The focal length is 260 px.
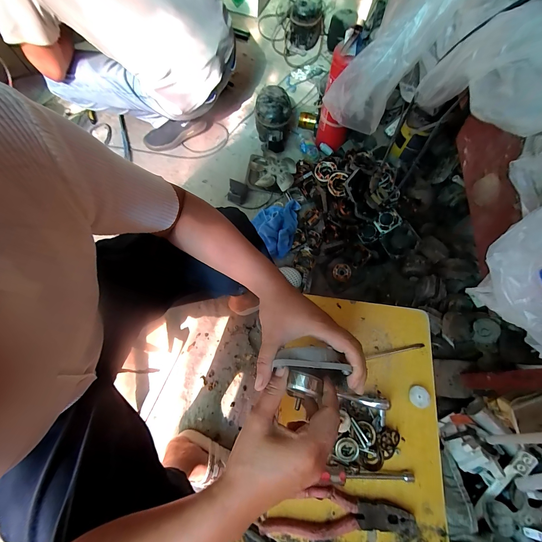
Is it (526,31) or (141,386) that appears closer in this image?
(526,31)

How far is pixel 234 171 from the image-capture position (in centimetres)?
106.3

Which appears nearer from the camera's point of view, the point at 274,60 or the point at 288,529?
the point at 288,529

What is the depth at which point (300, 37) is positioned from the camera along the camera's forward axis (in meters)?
1.343

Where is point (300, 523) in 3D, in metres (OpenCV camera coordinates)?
(0.038, 0.327, 0.342)

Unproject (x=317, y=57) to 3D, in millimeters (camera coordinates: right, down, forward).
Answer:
(246, -1122, 1384)

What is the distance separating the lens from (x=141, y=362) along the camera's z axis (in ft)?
2.366

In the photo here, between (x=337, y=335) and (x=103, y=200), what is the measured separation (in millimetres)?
265

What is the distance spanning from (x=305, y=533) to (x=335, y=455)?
3.71 inches

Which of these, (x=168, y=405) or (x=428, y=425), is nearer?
(x=428, y=425)

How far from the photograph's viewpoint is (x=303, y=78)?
4.410ft

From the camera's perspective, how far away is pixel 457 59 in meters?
0.392

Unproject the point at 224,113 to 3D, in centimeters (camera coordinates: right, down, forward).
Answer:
(-21.0, -71.1, 119.0)

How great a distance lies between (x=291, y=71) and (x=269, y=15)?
468mm

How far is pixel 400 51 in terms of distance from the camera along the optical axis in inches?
19.18

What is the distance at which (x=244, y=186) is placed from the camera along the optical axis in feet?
3.355

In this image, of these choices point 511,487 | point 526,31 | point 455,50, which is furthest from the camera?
point 511,487

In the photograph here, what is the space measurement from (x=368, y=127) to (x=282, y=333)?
561 mm

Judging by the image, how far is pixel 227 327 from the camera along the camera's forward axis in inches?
34.30

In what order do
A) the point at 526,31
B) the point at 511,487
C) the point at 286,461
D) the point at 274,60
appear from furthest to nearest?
the point at 274,60 > the point at 511,487 > the point at 526,31 > the point at 286,461

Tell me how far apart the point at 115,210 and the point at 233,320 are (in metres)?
0.664

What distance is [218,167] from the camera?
3.557 ft

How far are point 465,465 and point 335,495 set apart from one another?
1.755 ft
